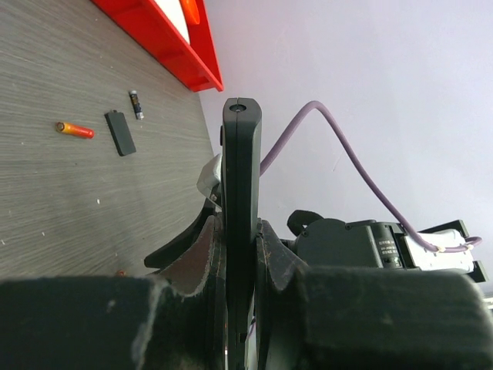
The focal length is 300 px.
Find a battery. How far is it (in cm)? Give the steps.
Position in the image: (64, 127)
Opposite edges: (55, 125), (93, 135)
Apparent size = √((93 − 55)² + (135 − 125)²) = 39 px
Actual size ≈ 4.0 cm
Distance from the camera = focal length × actual size ÷ apparent size = 300 × 4.0 ÷ 39 = 30.8 cm
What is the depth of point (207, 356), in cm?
7.3
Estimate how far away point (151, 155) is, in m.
0.473
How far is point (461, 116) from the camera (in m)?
0.766
